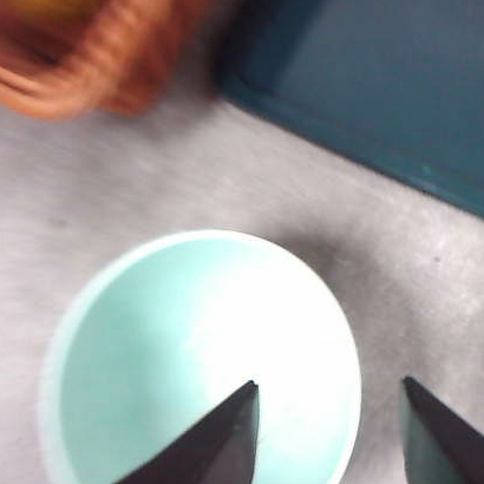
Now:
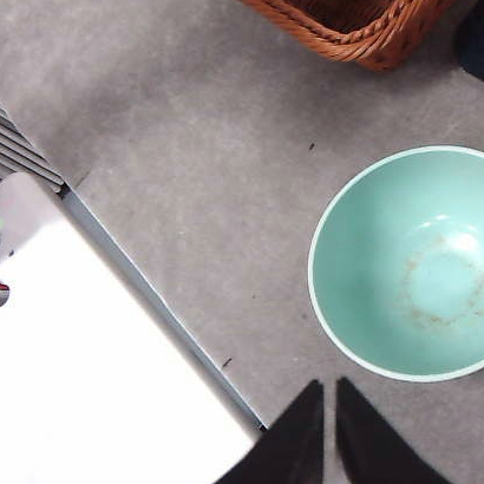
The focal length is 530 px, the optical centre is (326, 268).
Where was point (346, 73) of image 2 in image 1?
[87, 121]
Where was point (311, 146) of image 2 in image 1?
[57, 224]
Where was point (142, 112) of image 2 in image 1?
out of view
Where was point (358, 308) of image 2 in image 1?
[138, 458]
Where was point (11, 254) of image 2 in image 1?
out of view
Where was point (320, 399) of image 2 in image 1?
on the gripper
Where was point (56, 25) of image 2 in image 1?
out of view
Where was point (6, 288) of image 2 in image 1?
out of view
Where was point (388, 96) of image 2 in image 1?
[146, 146]
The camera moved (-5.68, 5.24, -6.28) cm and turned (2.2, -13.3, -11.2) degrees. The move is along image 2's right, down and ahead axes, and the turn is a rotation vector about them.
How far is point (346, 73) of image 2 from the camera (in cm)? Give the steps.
In image 1: (87, 121)
Lens distortion: small
Corrected for the turn = (87, 121) rotated by (-2.2, 13.3, 11.2) degrees = (252, 123)
Shift in x = 252 − 346 = -94 px
Pixels from centre = 252 − 326 = -74 px
Depth = (focal length × move right − pixels from centre × move ahead) ÷ shift = (530 × (-5.68) − (-74) × (-6.28)) ÷ (-94) = (-3010.4 − 464.72) ÷ (-94) = -3475.12 ÷ (-94) = 37.0 cm
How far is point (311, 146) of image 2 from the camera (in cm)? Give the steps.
In image 1: (57, 224)
Lens distortion: small
Corrected for the turn = (57, 224) rotated by (-2.2, 13.3, 11.2) degrees = (208, 211)
Shift in x = 208 − 311 = -103 px
Pixels from centre = 208 − 326 = -118 px
Depth = (focal length × move right − pixels from centre × move ahead) ÷ shift = (530 × (-5.68) − (-118) × (-6.28)) ÷ (-103) = (-3010.4 − 741.04) ÷ (-103) = -3751.44 ÷ (-103) = 36.4 cm
